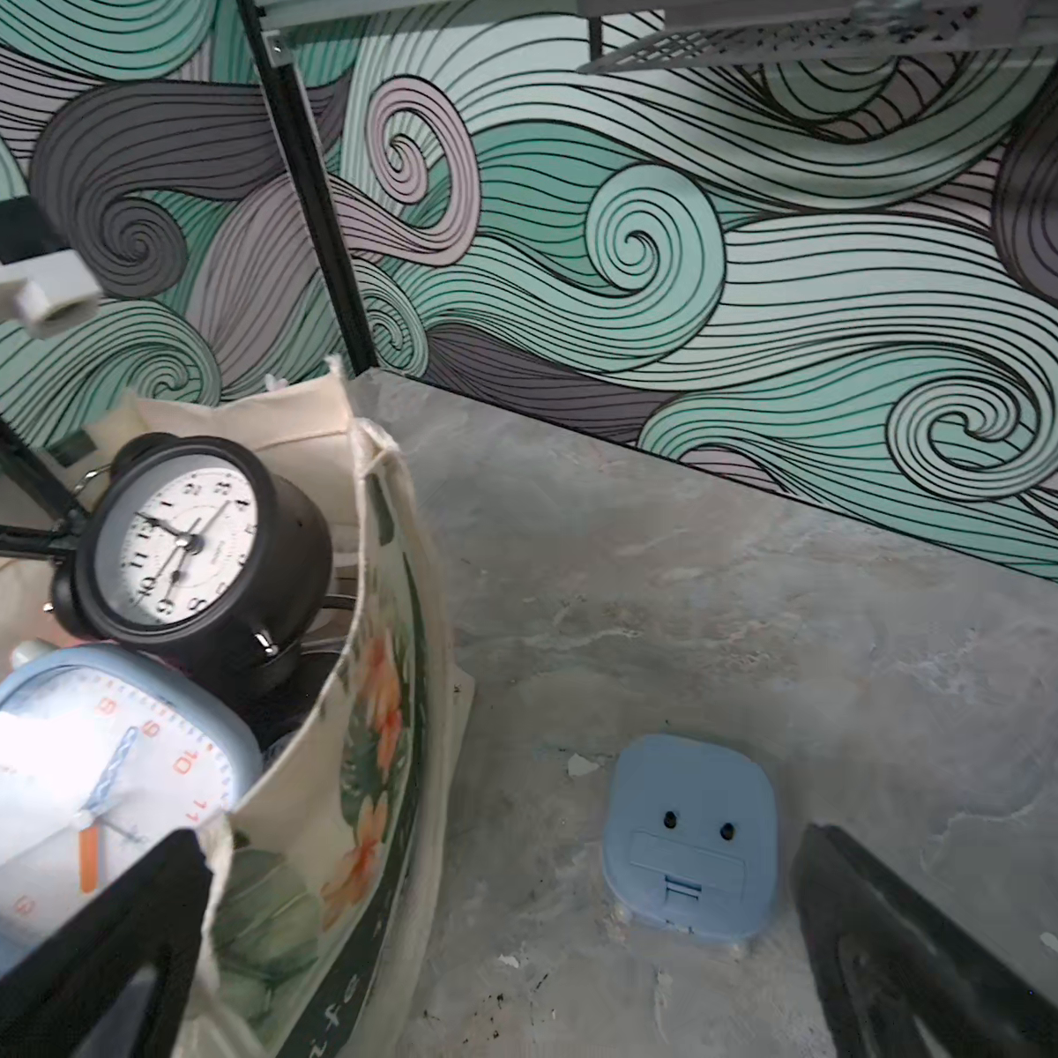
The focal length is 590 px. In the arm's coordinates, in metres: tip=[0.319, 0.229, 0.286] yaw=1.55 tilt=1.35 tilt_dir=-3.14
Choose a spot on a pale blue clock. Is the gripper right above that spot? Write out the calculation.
Pale blue clock: pixel (692, 832)
Where the gripper would land: below the picture
Gap right in the picture ≈ 0.081 m
Gap up in the picture ≈ 0.111 m
Picture right, in the arm's axes = (cos(yaw), sin(yaw)) = (cos(1.55), sin(1.55)) = (0.021, 1.000)
Picture up, in the arm's axes = (-sin(yaw), cos(yaw)) = (-1.000, 0.021)
Move = gap right × picture right + gap up × picture up = 0.081 × (0.021, 1.000) + 0.111 × (-1.000, 0.021) = (-0.109, 0.083) m
Goal = tip + move = (0.319, 0.229) + (-0.109, 0.083) = (0.210, 0.312) m
Length of the move = √((-0.109)² + 0.083²) = 0.137 m
Lined up (within 0.02 m)? 0.137 ≥ 0.02, so no
